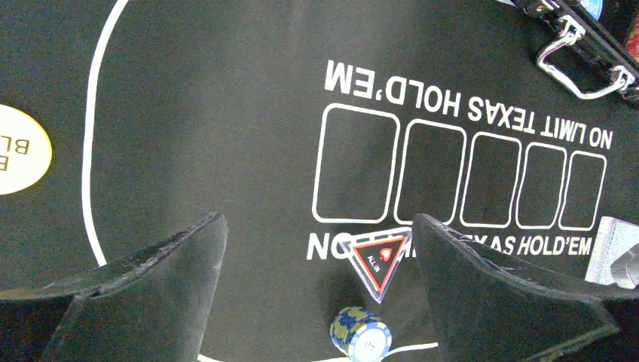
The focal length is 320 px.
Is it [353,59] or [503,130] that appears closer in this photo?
[353,59]

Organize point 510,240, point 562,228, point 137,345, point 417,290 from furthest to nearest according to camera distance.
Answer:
1. point 562,228
2. point 510,240
3. point 417,290
4. point 137,345

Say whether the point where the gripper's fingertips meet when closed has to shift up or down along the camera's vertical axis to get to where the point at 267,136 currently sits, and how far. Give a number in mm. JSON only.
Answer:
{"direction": "up", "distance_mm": 51}

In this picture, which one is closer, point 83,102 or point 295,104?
point 83,102

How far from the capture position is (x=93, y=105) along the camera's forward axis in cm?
19.4

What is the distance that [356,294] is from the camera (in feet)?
0.93

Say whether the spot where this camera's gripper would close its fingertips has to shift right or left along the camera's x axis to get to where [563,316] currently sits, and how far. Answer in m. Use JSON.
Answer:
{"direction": "right", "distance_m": 0.044}

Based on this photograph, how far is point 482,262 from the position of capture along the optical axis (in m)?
0.09

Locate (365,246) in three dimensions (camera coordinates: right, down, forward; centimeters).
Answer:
(3.6, 5.4, 27.1)

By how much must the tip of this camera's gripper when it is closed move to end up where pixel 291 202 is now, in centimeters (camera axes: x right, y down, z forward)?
(-2.1, -0.2, 10.0)

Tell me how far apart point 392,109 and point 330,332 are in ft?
0.65

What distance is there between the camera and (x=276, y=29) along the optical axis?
0.23 m

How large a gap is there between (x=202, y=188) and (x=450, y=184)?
0.22 metres

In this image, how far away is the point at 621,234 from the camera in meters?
0.41

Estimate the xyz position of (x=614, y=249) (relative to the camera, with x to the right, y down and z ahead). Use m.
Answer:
(0.366, 0.084, 0.401)

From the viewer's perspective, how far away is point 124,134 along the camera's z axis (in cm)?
20.2

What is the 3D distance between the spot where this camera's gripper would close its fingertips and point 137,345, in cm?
8.6

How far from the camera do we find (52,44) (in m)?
0.18

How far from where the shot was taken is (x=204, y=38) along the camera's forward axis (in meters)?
0.21

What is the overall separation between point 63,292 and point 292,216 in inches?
7.52

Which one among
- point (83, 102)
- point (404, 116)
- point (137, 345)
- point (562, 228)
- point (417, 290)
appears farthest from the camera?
point (562, 228)

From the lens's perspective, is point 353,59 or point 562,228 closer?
point 353,59

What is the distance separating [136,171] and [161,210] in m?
0.03

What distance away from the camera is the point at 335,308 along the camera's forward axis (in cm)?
27.7

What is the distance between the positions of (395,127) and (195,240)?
20.6 centimetres

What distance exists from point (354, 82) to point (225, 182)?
0.13 m

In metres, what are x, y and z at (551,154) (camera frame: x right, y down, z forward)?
(0.257, -0.030, 0.359)
